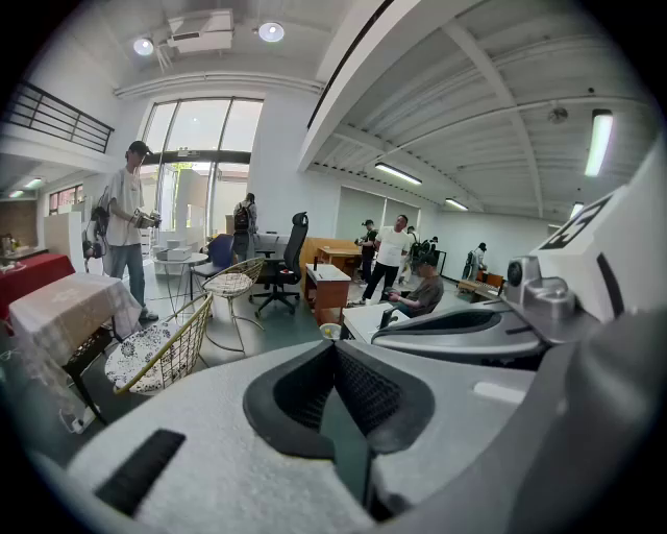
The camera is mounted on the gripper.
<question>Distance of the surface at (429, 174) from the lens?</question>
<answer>288.2 cm</answer>
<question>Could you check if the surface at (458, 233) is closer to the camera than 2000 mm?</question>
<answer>no</answer>
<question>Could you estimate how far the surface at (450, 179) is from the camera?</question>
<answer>317.1 cm</answer>
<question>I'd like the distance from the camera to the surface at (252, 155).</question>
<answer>314.6 cm</answer>
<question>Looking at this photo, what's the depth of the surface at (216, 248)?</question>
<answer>175.3 cm</answer>
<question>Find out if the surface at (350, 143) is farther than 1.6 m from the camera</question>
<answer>yes</answer>
